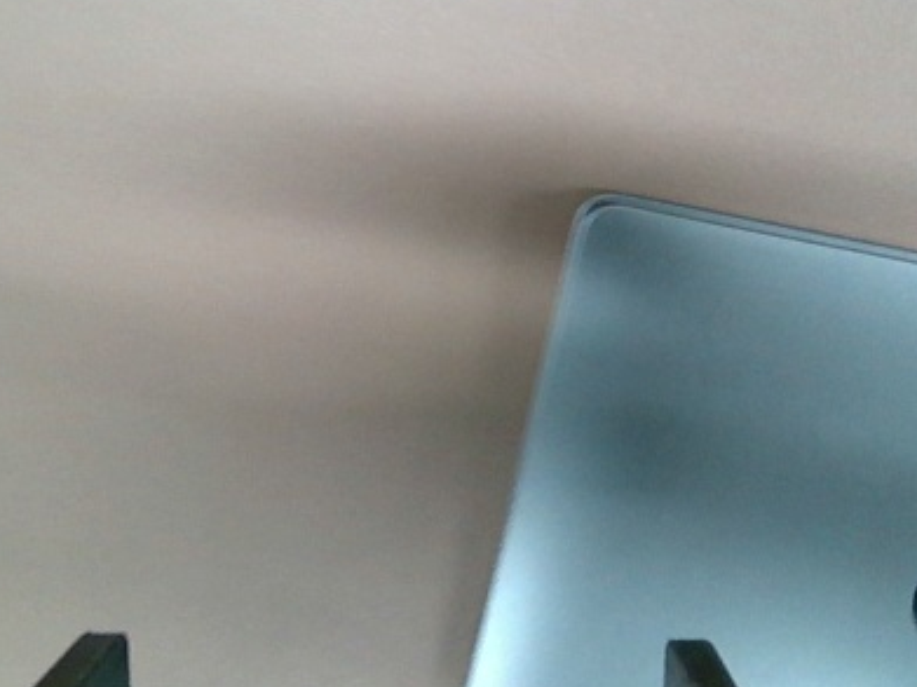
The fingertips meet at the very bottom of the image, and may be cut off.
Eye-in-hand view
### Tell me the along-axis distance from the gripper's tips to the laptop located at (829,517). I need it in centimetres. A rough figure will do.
13 centimetres

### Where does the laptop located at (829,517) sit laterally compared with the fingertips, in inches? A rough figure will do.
Right by 5 inches

